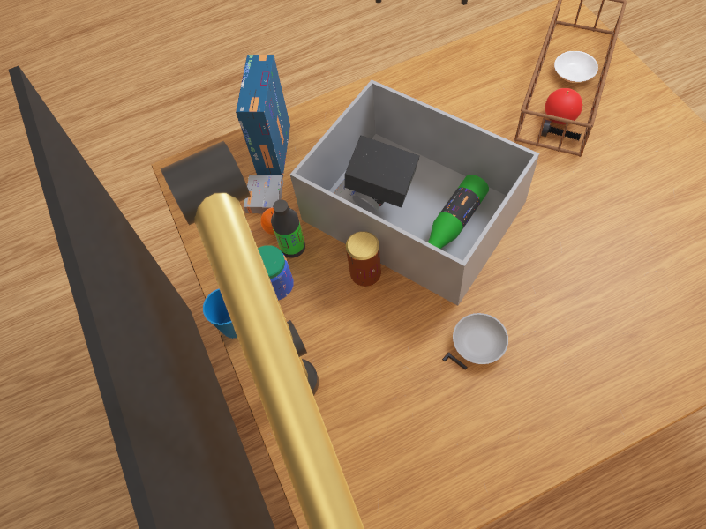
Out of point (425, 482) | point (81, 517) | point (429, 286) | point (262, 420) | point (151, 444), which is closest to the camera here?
point (151, 444)

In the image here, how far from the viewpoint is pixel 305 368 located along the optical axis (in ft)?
4.046

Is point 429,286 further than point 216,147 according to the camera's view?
Yes

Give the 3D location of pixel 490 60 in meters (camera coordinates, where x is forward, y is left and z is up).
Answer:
(1.635, -0.350, 0.522)

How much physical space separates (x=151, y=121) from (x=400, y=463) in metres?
1.961

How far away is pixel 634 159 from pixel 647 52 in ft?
4.663

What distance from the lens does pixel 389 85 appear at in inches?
63.76

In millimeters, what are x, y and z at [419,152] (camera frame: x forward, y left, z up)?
(1497, -156, 261)

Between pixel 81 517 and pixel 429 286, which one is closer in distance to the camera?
pixel 429 286

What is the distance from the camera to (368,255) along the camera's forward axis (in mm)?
1244

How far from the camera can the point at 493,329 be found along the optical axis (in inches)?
50.02

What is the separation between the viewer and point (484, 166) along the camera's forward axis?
1.392 m

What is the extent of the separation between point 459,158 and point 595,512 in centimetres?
109.1

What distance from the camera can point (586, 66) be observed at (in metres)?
1.589

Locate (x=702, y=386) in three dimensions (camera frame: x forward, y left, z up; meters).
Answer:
(1.195, -0.651, -0.228)

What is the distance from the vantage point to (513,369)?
123.7 cm

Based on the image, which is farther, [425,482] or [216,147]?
[425,482]

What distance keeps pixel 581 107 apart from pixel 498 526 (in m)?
1.146

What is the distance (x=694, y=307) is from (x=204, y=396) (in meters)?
1.149

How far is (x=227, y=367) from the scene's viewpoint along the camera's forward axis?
207.7 centimetres

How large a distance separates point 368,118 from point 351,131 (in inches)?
2.71

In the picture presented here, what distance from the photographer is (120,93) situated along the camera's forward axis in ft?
8.890

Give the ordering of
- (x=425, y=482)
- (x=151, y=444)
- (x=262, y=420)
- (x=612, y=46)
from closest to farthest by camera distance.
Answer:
(x=151, y=444), (x=425, y=482), (x=262, y=420), (x=612, y=46)
